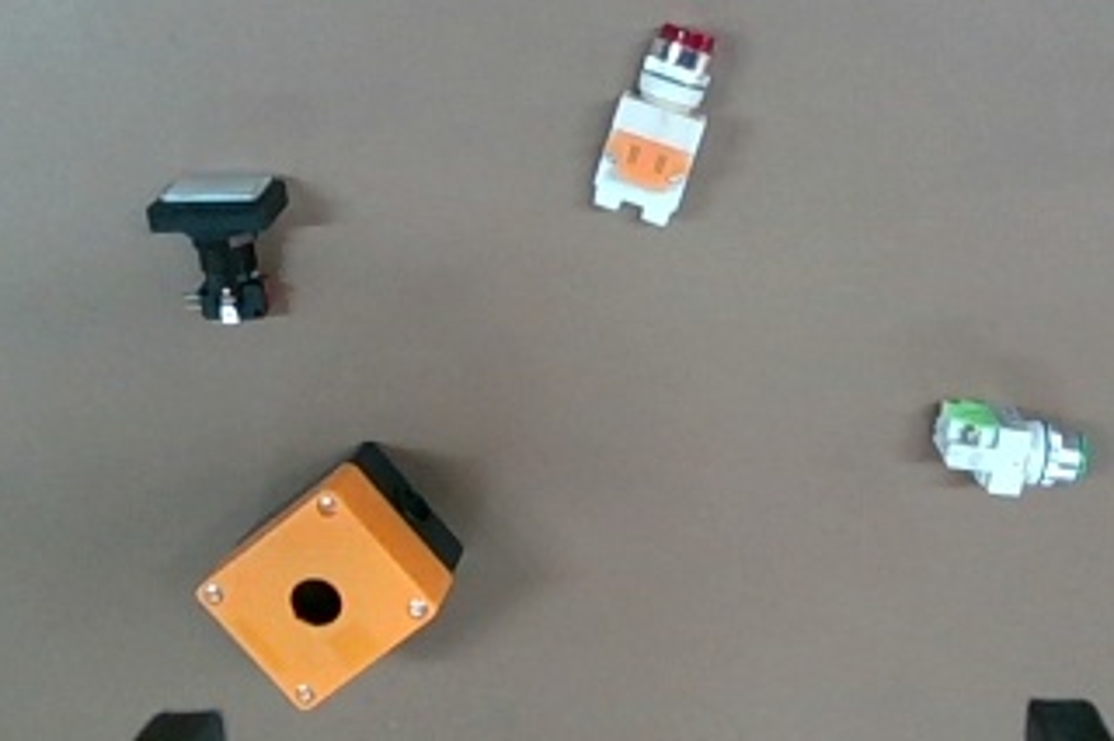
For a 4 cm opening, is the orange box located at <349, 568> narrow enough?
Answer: nope
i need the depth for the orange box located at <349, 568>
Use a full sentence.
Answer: Along the camera's viewing axis, the orange box located at <349, 568> is 56.1 cm out.
